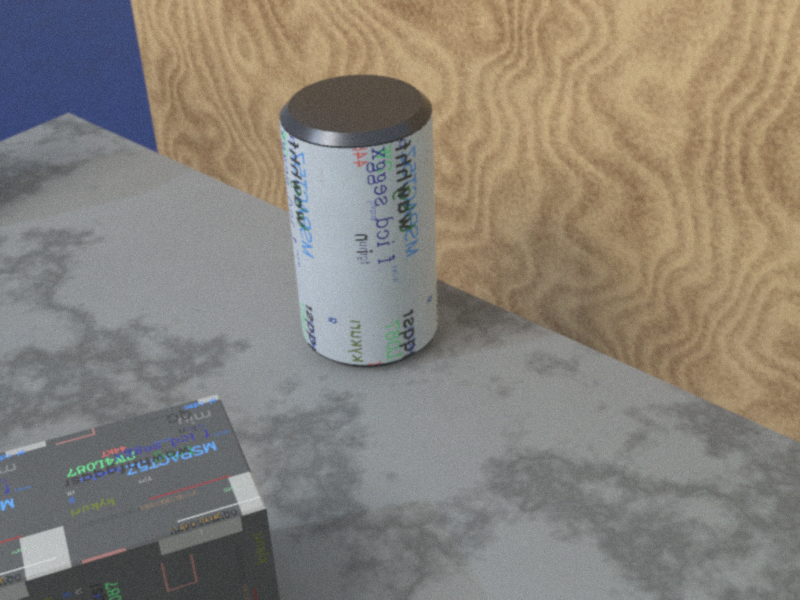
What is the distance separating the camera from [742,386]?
59.2 cm

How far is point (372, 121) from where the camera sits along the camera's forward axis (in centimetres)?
47.9

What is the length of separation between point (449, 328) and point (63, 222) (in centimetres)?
24.6

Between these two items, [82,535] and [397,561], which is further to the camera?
[397,561]

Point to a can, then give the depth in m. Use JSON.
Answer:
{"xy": [362, 217], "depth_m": 0.490}

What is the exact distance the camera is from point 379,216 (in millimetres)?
491

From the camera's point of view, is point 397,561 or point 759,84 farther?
point 759,84

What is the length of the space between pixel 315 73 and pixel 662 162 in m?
0.24

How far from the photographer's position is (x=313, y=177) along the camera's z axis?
485 millimetres

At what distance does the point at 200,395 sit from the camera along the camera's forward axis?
20.84 inches

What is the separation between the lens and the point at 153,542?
1.171 ft

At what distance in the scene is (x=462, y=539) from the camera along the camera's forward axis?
45.0cm

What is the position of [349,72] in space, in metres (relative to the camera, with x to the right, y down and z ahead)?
(-0.030, -0.135, 0.684)

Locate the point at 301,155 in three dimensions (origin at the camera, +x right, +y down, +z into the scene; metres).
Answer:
(-0.041, -0.060, 0.483)

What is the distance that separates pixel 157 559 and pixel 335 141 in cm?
19.0

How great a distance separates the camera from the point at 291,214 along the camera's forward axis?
0.52 metres

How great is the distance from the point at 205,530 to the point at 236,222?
0.32 meters

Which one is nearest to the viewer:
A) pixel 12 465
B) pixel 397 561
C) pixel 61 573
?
pixel 61 573
